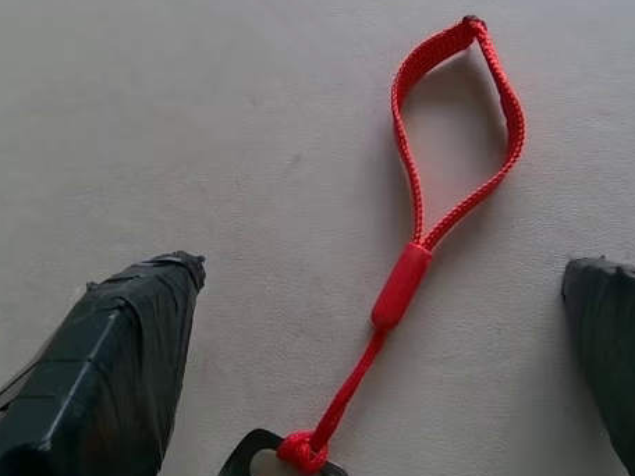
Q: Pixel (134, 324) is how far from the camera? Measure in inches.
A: 2.9
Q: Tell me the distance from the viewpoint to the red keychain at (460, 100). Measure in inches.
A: 4.8
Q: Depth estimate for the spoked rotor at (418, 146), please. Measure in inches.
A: not in the image
